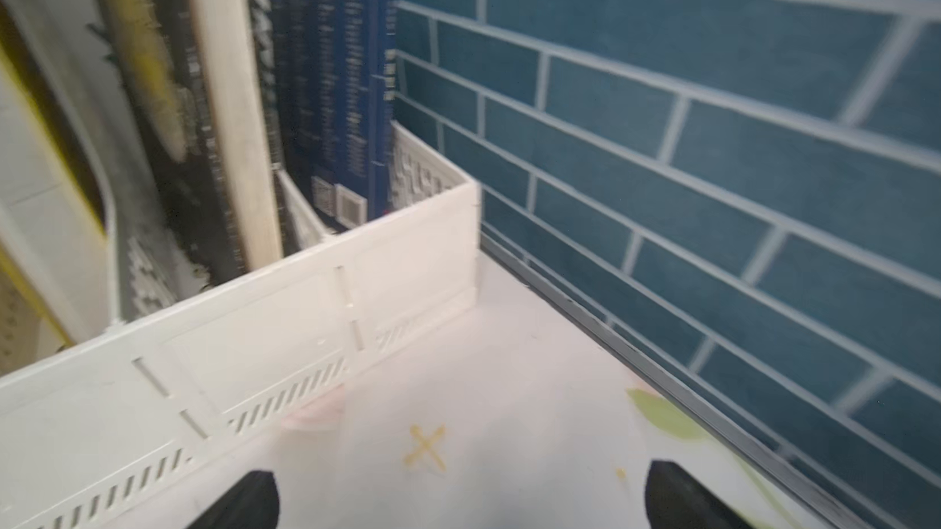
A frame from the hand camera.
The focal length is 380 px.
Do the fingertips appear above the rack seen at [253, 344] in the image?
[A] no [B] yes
[A] no
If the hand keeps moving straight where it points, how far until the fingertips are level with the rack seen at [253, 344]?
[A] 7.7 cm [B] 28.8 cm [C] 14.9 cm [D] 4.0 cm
[A] 7.7 cm
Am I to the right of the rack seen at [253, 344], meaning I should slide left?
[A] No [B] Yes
[B] Yes
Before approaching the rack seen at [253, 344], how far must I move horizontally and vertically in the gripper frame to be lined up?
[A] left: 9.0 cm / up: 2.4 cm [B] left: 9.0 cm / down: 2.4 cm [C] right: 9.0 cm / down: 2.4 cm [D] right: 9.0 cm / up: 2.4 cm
[B] left: 9.0 cm / down: 2.4 cm
